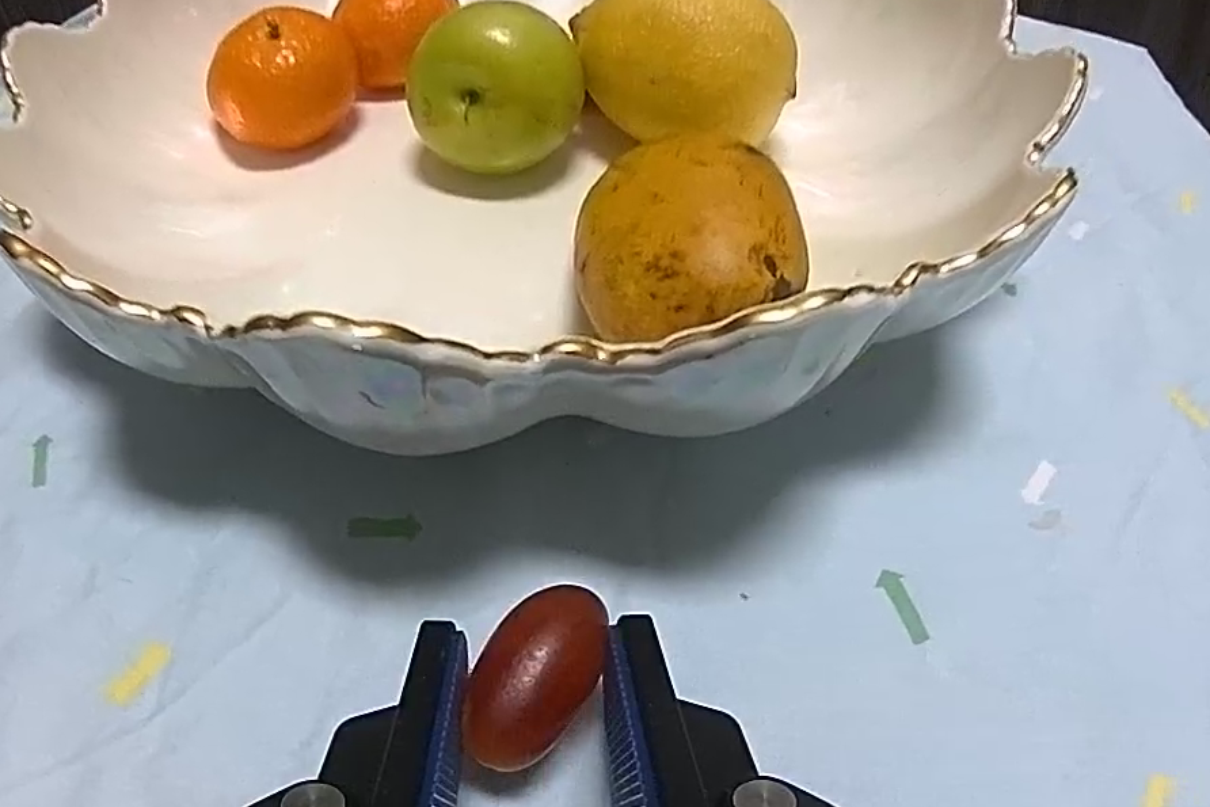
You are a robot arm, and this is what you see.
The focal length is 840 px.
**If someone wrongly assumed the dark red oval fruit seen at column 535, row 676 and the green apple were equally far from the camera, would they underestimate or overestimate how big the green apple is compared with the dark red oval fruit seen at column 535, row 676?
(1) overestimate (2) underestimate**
2

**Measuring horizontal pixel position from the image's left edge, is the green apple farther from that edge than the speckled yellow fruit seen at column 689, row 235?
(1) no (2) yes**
1

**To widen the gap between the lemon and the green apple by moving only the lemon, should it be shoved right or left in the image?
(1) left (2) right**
2

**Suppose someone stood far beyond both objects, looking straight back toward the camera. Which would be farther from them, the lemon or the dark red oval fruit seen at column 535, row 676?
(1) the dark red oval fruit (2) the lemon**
1

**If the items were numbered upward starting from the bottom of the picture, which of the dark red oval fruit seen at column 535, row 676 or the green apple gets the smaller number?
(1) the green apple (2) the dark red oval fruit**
2

